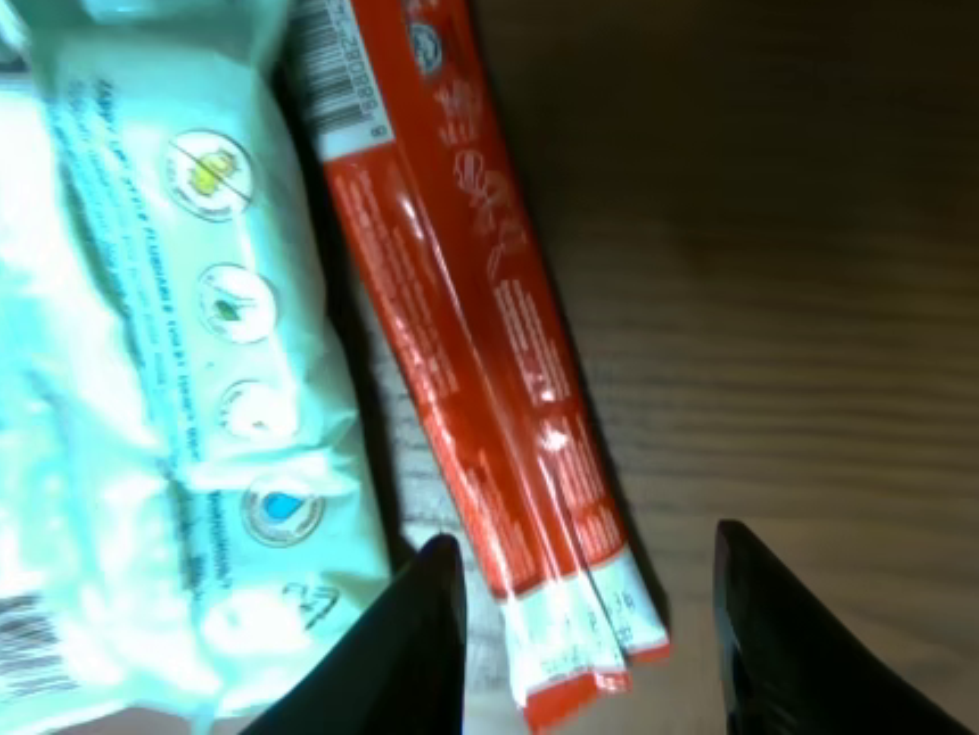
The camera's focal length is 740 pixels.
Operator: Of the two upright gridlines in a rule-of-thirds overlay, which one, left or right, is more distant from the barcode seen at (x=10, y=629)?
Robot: right
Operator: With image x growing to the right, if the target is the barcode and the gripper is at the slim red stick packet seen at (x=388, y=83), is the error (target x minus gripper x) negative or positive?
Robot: negative
